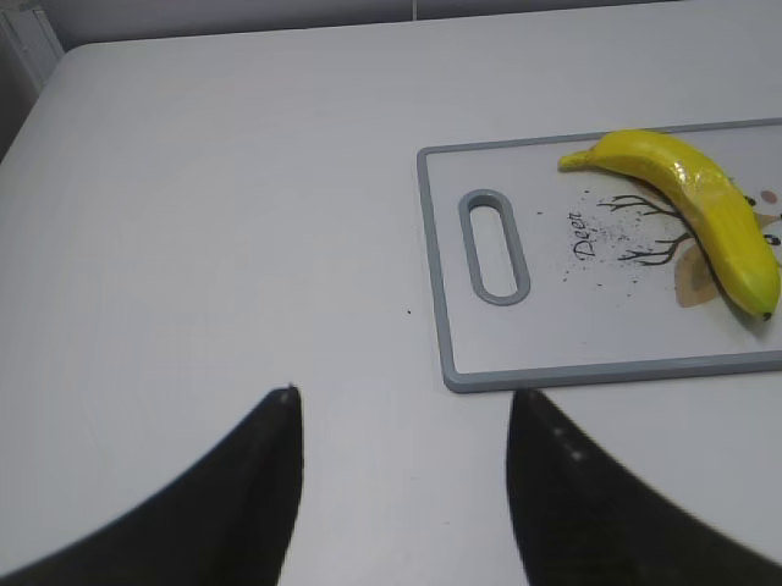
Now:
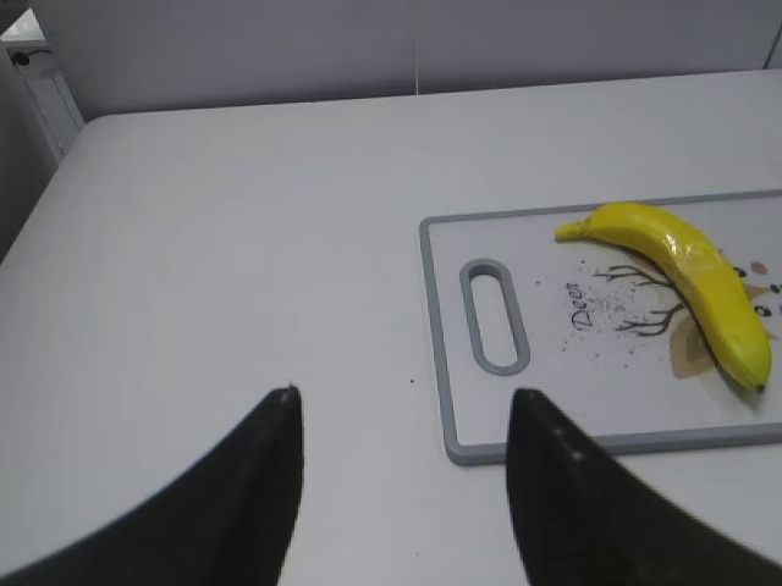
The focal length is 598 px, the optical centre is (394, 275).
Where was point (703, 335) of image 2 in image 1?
[709, 264]
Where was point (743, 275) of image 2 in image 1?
[753, 204]
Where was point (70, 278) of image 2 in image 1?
[55, 211]
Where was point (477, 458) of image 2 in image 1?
[475, 385]
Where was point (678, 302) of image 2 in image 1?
[685, 231]
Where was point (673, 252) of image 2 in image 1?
[681, 180]
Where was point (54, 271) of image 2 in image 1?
[38, 203]
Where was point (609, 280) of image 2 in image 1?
[613, 209]
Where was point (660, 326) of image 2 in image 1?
[665, 255]
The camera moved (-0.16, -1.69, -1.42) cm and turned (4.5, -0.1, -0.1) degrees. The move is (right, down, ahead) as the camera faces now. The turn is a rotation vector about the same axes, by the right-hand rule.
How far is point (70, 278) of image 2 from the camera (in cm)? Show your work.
In image 1: (55, 211)
Lens distortion: small
Without the rotation = (55, 211) rotated by (-4.5, 0.1, 0.1) degrees = (58, 258)
Disparity in y = 258 - 278 = -20 px
Pixels from centre = 258 - 275 = -17 px
Depth = (focal length · move down - pixels from centre · move ahead) / disparity = (598 · (-1.69) - (-17) · (-1.42)) / (-20) = (-1010.62 - 24.14) / (-20) = -1034.76 / (-20) = 51.7 cm
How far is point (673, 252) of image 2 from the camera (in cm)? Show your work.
In image 1: (681, 180)
Lens distortion: small
Without the rotation = (681, 180) rotated by (-4.5, 0.1, 0.1) degrees = (680, 228)
Disparity in y = 228 - 252 = -24 px
Pixels from centre = 228 - 275 = -47 px
Depth = (focal length · move down - pixels from centre · move ahead) / disparity = (598 · (-1.69) - (-47) · (-1.42)) / (-24) = (-1010.62 - 66.74) / (-24) = -1077.36 / (-24) = 44.9 cm
